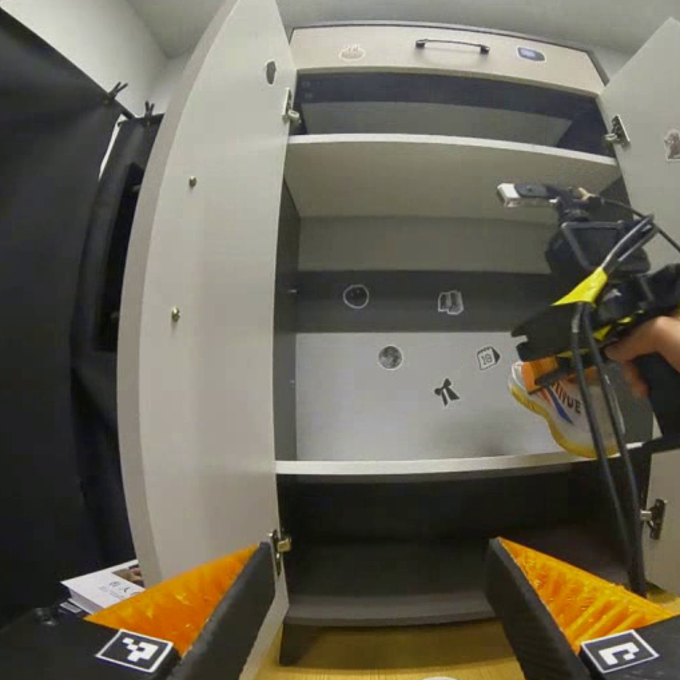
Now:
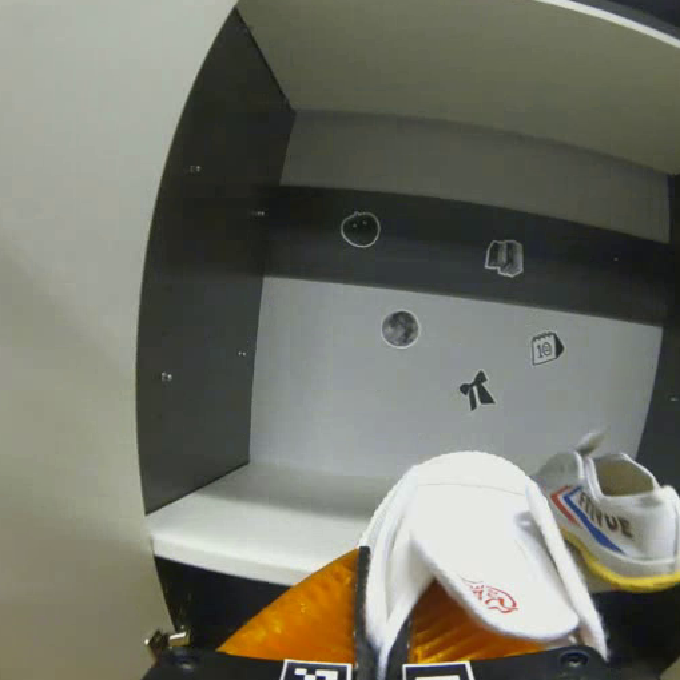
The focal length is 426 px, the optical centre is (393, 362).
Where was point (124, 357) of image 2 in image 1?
[262, 361]
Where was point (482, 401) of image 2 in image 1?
[451, 398]
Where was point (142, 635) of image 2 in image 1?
[267, 535]
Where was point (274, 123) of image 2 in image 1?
[294, 232]
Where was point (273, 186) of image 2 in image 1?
[294, 272]
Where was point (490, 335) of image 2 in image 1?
[449, 354]
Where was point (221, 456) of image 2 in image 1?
[288, 443]
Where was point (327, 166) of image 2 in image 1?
[329, 257]
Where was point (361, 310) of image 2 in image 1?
[363, 348]
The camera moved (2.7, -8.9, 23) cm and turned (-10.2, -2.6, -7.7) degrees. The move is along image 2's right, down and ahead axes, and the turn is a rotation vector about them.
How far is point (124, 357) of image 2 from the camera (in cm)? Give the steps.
In image 1: (262, 361)
Lens distortion: too large to triangulate
Depth by eye ≈ 18.3 cm
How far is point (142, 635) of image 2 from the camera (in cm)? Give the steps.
In image 1: (267, 535)
Lens distortion: too large to triangulate
Depth by eye ≈ 17.6 cm
